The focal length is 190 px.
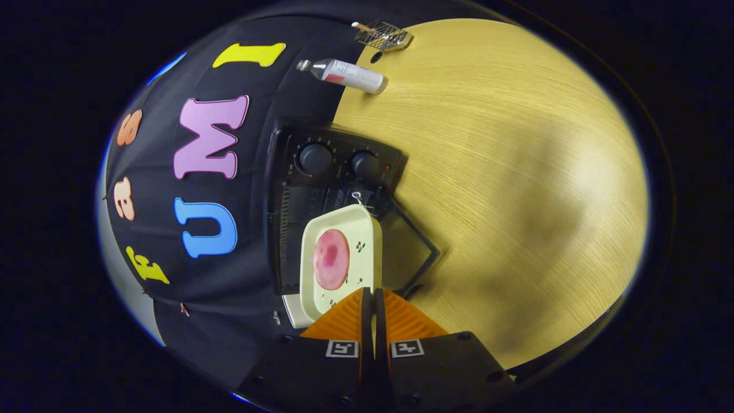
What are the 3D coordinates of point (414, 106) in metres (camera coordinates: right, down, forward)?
(0.077, -0.192, 0.269)

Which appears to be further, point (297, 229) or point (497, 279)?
point (297, 229)

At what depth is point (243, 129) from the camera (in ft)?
1.75

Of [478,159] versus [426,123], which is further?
[426,123]

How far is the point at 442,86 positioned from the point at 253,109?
2.090 ft

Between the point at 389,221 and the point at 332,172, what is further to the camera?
the point at 389,221

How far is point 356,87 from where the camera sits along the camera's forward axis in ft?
1.06

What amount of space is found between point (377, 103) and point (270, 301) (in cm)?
123.9

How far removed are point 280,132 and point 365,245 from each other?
0.521 ft

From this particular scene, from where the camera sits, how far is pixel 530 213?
13.7 centimetres

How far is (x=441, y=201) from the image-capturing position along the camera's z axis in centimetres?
24.0

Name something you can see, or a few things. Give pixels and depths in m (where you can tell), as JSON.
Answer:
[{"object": "handle", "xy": [383, 34]}, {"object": "white tube-shaped bottle", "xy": [350, 74], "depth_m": 0.285}, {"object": "cream square plate", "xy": [366, 239]}, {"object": "light wooden table", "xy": [505, 173], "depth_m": 0.161}, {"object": "black toaster oven", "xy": [288, 229], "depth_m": 0.245}]

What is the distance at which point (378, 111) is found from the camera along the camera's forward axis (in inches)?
13.97

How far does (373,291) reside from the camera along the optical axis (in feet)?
0.44

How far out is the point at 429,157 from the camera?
25.4 cm

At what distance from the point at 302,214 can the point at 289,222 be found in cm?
2.2

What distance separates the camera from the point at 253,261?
2.571ft

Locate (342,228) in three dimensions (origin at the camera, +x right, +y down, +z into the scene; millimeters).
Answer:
(-26, 27, 202)
